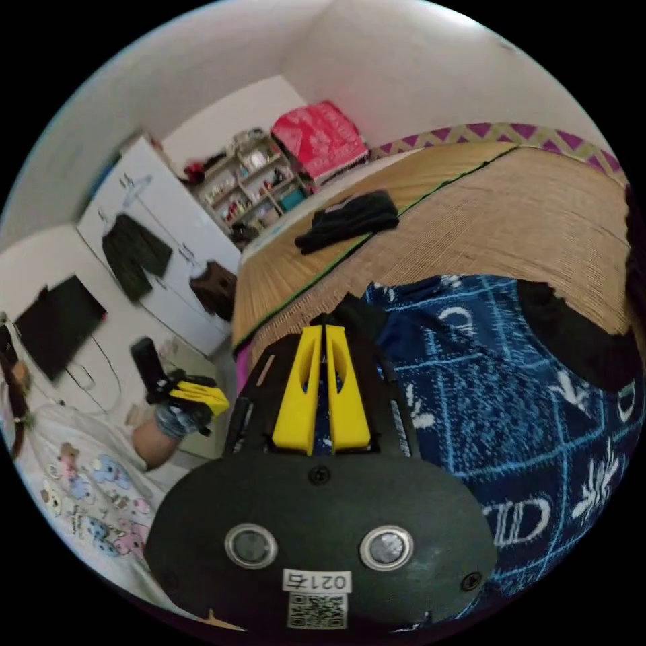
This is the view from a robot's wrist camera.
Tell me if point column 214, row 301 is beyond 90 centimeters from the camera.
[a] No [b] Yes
b
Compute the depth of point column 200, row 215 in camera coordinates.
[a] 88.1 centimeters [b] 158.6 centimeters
b
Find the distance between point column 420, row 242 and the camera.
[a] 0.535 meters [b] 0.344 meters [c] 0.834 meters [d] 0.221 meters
b
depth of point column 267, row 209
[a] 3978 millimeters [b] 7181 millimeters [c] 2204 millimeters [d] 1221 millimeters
c
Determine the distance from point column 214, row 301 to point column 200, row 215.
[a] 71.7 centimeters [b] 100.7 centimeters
b
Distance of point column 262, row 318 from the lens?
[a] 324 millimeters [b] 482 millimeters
b
